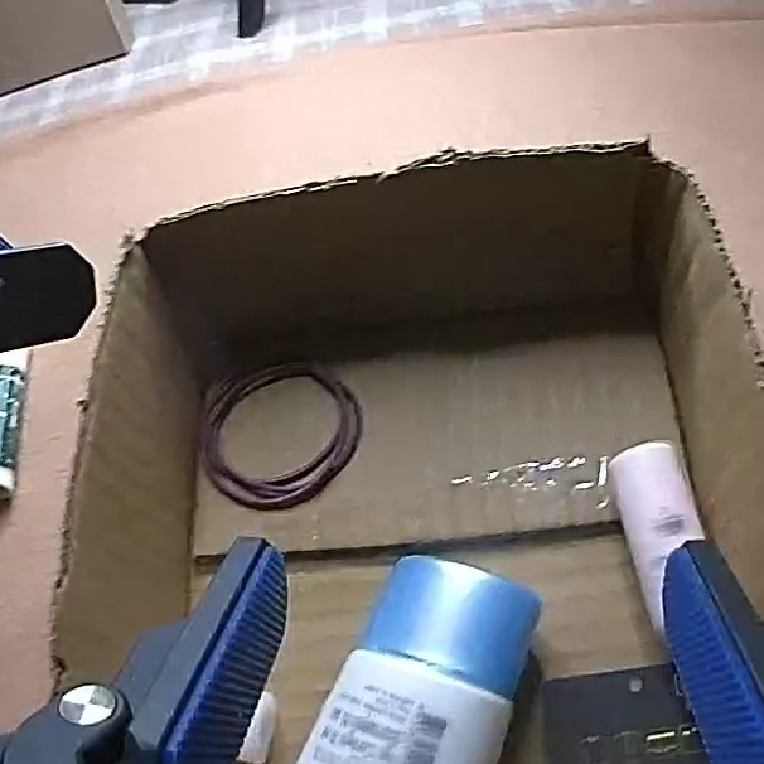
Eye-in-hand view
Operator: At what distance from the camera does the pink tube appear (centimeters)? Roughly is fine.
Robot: 20
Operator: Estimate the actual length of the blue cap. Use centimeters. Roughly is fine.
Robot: 4
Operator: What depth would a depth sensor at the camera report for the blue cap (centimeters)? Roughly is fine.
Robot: 19
